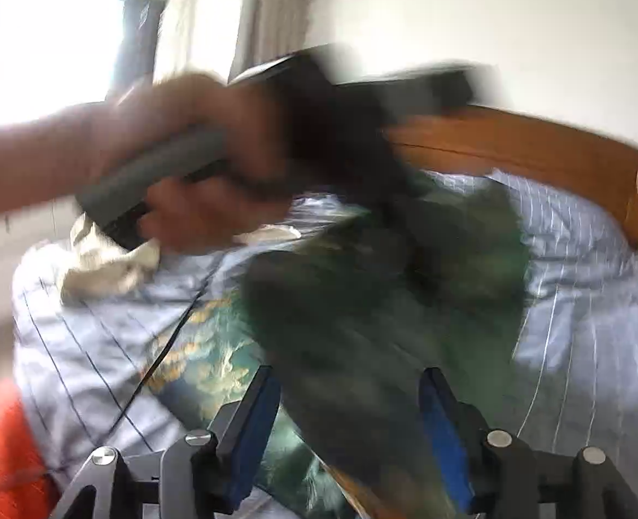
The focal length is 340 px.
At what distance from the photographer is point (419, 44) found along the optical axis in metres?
1.674

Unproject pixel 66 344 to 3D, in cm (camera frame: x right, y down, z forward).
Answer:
(-34.5, 10.6, 34.9)

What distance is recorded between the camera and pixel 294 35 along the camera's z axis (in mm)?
2044

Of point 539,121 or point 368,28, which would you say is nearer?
point 539,121

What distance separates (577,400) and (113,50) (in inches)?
116.69

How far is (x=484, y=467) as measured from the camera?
6.0 centimetres

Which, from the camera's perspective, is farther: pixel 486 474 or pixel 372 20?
pixel 372 20

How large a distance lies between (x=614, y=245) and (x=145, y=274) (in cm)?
163.0

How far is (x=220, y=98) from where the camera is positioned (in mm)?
115

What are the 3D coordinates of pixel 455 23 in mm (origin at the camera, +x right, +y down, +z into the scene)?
(760, -1418, 1495)

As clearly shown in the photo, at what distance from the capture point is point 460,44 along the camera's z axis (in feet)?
5.018

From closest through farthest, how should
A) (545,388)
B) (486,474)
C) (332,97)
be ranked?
(486,474)
(332,97)
(545,388)

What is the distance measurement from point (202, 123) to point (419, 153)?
6.113ft

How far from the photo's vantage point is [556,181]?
4.461 feet

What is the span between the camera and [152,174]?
0.421 feet

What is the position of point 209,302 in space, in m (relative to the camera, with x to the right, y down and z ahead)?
(-0.167, 0.063, 0.487)

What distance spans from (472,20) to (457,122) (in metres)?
0.684

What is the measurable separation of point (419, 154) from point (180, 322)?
67.28 inches

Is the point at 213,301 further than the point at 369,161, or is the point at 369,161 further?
the point at 213,301

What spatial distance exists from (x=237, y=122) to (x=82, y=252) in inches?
26.24

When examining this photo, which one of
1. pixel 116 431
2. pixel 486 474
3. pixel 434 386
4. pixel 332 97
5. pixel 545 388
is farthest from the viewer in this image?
pixel 545 388

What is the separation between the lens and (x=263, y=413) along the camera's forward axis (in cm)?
9.4

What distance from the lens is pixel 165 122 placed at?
12.3 centimetres
